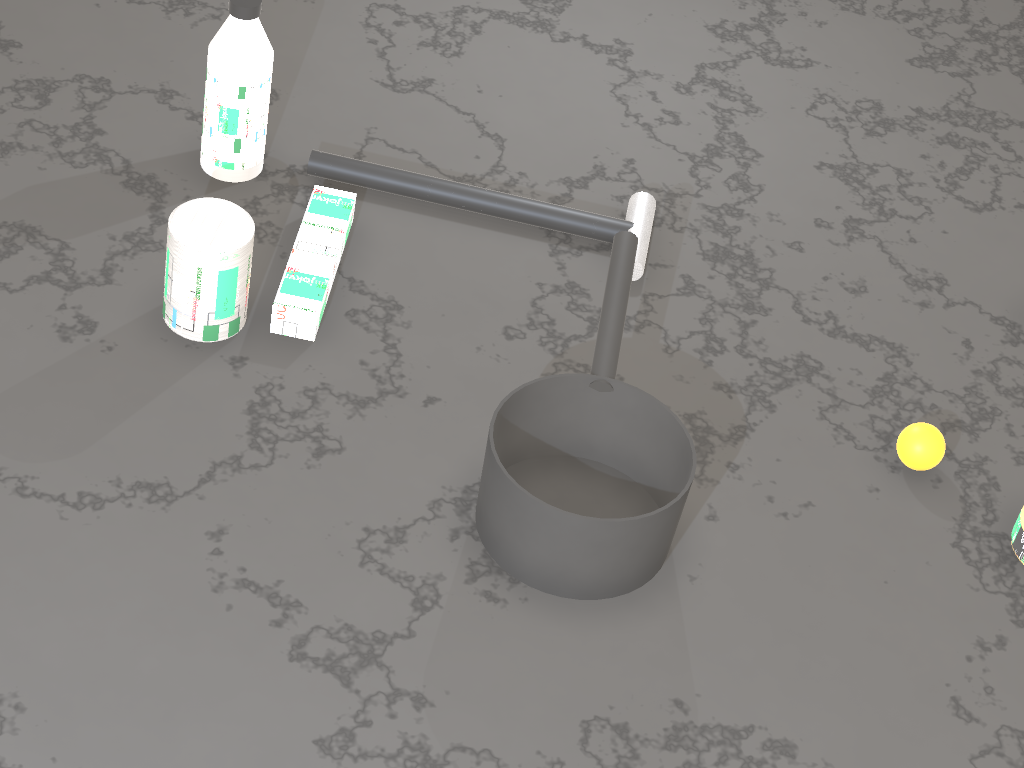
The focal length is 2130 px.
The depth of the bottle is 2.0 metres.
